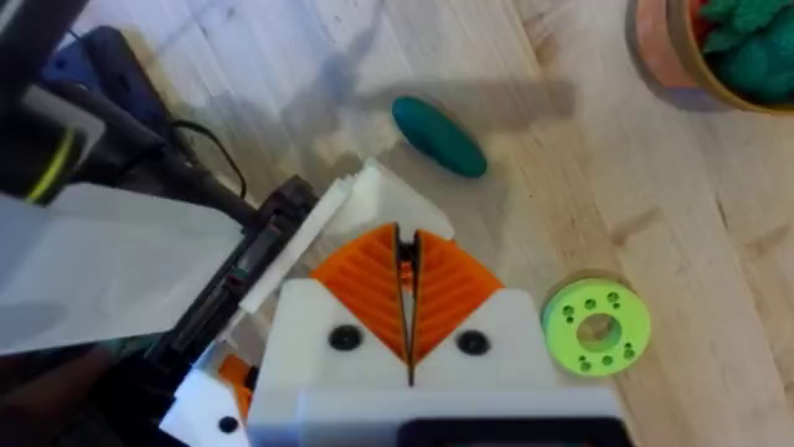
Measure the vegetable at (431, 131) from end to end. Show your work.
Actual size ≈ 9.1 cm
Edge pixels: (392, 102), (484, 172)
Size in the image = √((484 − 392)² + (172 − 102)²) = 116 px
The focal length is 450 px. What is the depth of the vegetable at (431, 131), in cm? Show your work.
Distance from the camera = focal length × actual size / size in the image = 450 × 9.1 / 116 = 35.3 cm
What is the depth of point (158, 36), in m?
0.37
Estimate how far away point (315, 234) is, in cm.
19.9
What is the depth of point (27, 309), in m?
0.13
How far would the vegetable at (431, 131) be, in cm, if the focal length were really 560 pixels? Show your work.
Distance from the camera = focal length × actual size / size in the image = 560 × 9.1 / 116 = 43.9 cm
